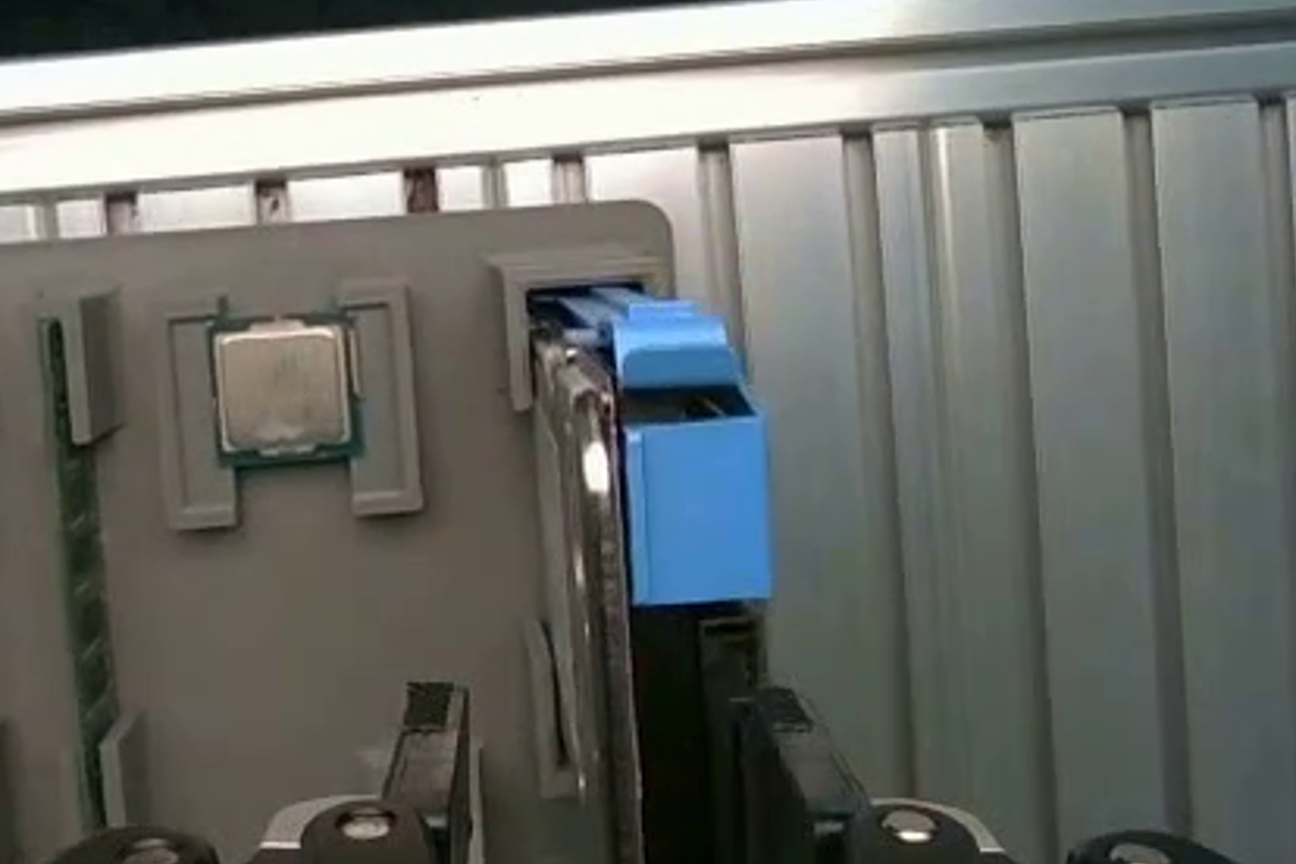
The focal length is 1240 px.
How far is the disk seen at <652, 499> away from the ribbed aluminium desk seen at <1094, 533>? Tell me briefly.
Approximately 22.5 centimeters.
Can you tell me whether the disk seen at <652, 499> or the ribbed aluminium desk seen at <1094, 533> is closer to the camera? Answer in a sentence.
It looks like the disk is nearer.
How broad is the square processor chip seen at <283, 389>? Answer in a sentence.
It's about 3.3 centimeters across.
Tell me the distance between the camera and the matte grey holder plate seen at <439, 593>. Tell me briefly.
Roughly 32.7 centimeters from the viewpoint.
